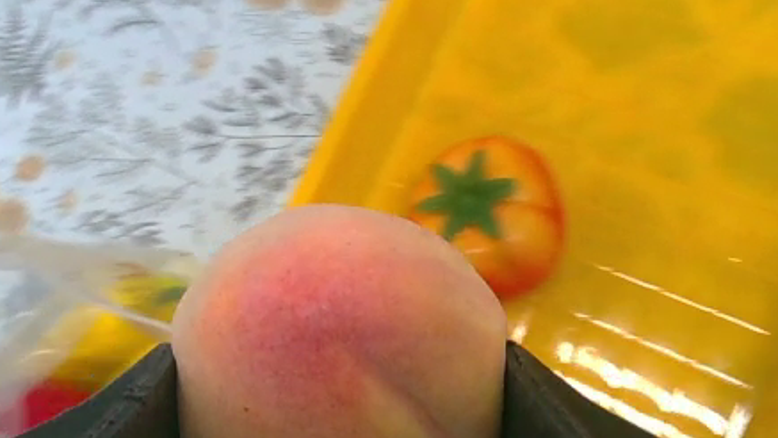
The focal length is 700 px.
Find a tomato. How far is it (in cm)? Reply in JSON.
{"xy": [486, 196], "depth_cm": 31.0}
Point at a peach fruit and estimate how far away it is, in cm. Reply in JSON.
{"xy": [340, 335], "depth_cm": 11.6}
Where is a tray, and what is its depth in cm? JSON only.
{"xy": [677, 13], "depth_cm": 36.5}
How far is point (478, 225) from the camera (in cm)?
30.8
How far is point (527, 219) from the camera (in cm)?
30.5
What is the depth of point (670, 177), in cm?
35.0
